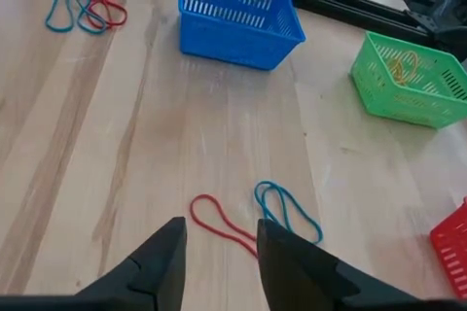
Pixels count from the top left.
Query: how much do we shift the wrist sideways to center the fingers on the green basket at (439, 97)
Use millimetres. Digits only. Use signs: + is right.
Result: +286
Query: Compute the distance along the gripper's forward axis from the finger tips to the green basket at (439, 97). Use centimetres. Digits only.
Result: 29.2
